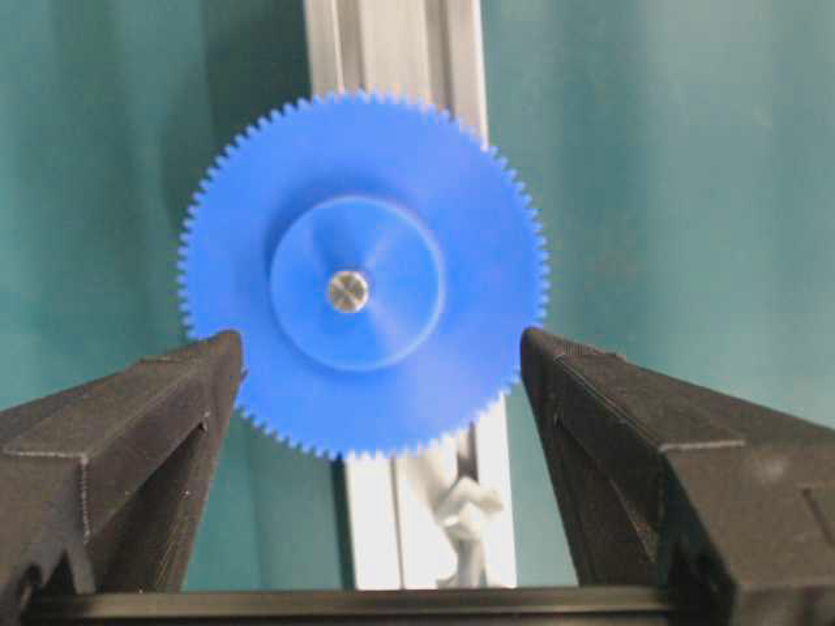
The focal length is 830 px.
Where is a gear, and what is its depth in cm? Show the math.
Position in the image: (367, 244)
Endpoints: (259, 120), (469, 424)
Size in pixels = sqrt((469 - 259)^2 + (424 - 120)^2) = 369 px
Physical size: about 11.5 cm
Depth = focal length * physical size / size in pixels = 830 * 11.5 / 369 = 25.9 cm
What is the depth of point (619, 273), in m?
0.295
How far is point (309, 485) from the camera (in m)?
0.311
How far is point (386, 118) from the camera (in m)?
0.254
